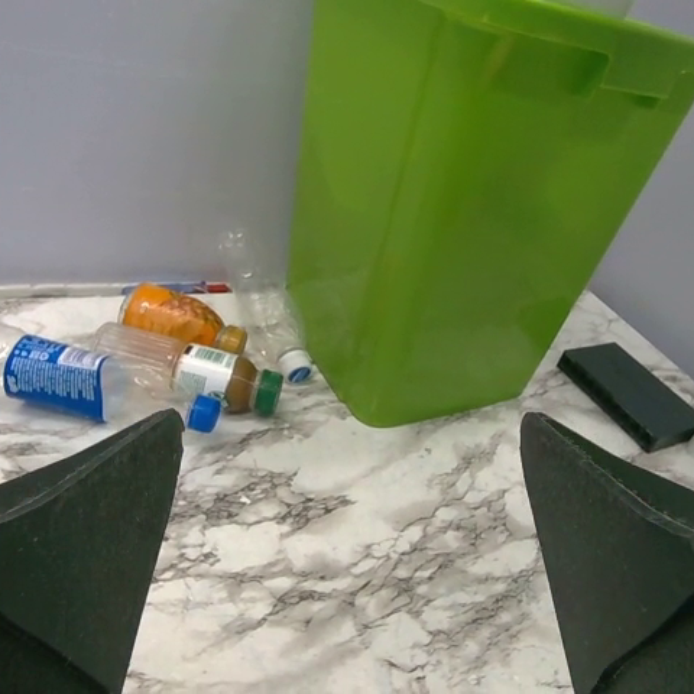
Is less or more of the bottle at pixel (193, 369) found on the photo's right half than on its left half?
(A) less (B) more
-> A
Starting your eye at the marble in the image and moving it to the bottle at pixel (193, 369), does your gaze move left or right?
(A) left (B) right
-> A
From the camera's point of view, which way should the gripper move to reach the white cap at pixel (295, 365), right or left?
(A) left (B) right
-> A
If the photo were flipped vertically, which side would the bin at pixel (485, 138) be on, right or left?
(A) right (B) left
-> A
In which direction, left or right, would the bin at pixel (485, 138) travel across the frame if it were taken away from the middle?
(A) right (B) left
-> A
